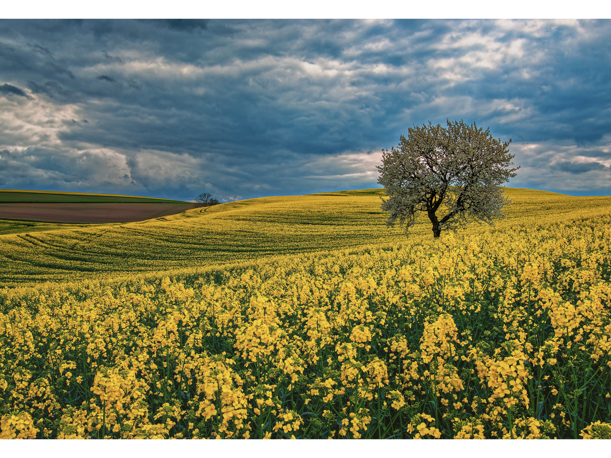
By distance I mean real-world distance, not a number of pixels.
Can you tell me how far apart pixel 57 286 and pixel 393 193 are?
1884 centimetres

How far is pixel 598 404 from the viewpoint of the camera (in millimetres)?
3113

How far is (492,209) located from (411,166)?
5340 mm

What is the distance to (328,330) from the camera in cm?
433

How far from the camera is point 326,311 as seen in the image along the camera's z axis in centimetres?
572

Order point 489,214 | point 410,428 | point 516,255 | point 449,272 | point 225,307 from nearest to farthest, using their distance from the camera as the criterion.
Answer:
point 410,428 → point 449,272 → point 225,307 → point 516,255 → point 489,214

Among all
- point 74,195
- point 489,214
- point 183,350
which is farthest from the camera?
point 74,195

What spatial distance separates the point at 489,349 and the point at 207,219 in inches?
1462

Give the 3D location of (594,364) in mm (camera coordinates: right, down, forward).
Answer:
(3569, 1678, 4002)

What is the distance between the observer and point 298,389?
373 cm

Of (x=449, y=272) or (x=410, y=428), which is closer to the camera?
(x=410, y=428)

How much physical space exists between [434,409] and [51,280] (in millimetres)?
23219

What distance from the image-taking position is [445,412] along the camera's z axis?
3.54m

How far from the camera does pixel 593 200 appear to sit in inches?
1420

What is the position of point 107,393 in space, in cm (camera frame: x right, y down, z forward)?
(-197, 163, 320)

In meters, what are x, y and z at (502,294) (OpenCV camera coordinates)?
(3.45, 1.15, 5.66)

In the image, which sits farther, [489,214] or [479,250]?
[489,214]

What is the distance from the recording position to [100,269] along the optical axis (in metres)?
22.5

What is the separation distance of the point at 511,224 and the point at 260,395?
21.4m

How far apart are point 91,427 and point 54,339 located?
12.1ft

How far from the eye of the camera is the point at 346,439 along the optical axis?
3.36 meters

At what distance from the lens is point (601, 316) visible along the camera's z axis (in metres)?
3.87
